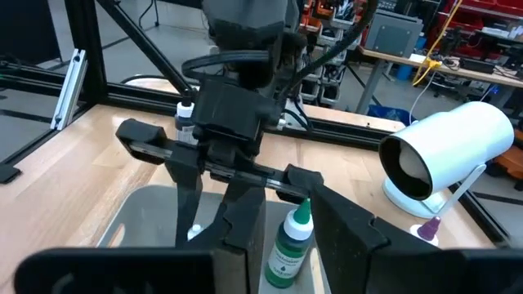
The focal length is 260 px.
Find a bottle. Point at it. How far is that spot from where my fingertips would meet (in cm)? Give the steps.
Where the fingertips would meet: at (289, 193), depth ≈ 10.9 cm
Bottle: at (297, 227), depth ≈ 24.6 cm
Ahead = object depth − fingertip depth = 24.6 − 10.9 = 13.7 cm
Right of the fingertips ≈ 2.0 cm
Down from the fingertips ≈ 5.5 cm
Straight-line distance = √(ahead² + right² + down²) = √(13.7² + 2.0² + 5.5²) = 14.9 cm
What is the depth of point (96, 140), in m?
0.443
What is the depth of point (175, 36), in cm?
364.3
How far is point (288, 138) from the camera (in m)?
0.558
